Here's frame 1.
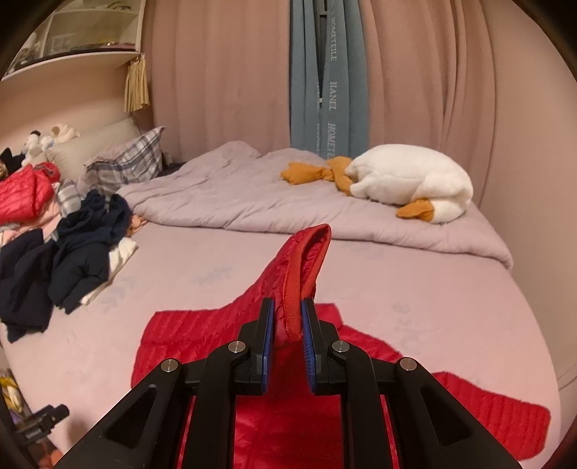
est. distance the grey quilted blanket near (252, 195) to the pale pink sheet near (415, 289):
60.6 centimeters
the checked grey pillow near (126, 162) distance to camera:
86.9 centimeters
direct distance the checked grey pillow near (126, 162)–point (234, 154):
63.2 centimeters
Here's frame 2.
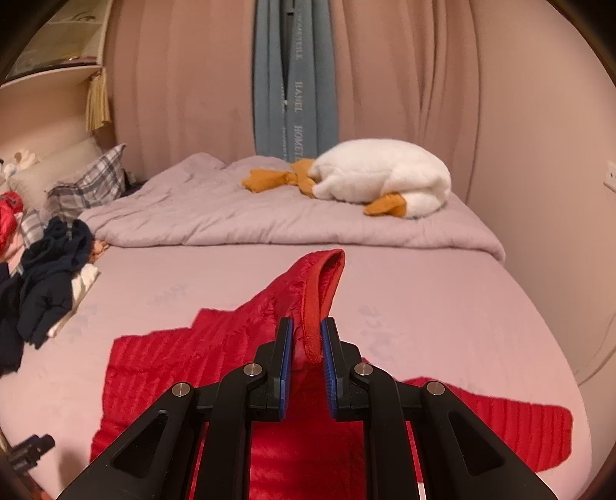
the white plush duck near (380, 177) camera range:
63.9 centimeters
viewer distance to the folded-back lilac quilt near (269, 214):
66.0 centimeters
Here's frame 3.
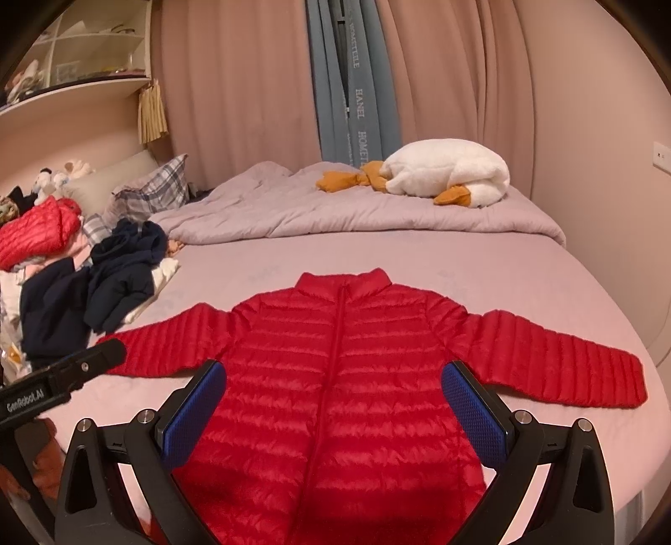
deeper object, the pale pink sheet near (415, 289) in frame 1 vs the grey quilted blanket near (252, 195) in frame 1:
the grey quilted blanket
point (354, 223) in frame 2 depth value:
64.3 centimeters
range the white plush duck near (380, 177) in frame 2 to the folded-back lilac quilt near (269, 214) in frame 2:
34.3 centimeters
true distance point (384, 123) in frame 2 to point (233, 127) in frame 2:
81.9 centimeters
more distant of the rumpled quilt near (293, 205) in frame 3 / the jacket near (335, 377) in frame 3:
the rumpled quilt
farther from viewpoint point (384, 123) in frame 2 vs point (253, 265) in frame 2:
point (384, 123) in frame 2
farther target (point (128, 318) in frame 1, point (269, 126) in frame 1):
point (269, 126) in frame 1
